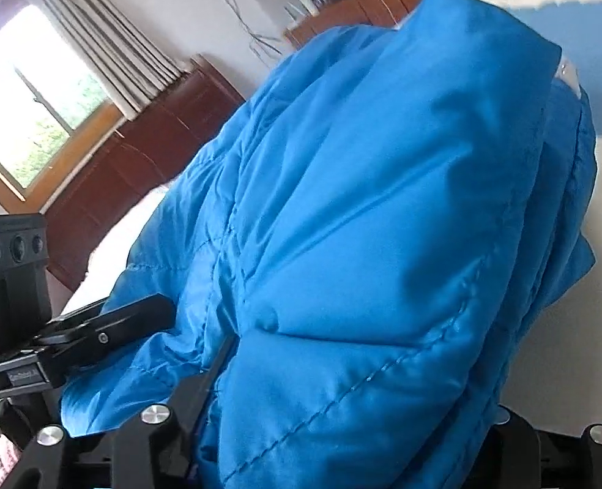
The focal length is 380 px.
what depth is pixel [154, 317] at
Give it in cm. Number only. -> 17.0
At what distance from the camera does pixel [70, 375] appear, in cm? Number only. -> 14.0
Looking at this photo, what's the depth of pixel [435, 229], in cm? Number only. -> 6.9
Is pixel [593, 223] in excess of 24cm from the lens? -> No
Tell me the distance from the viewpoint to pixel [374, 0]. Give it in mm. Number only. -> 2000
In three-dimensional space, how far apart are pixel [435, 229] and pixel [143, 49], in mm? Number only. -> 2643
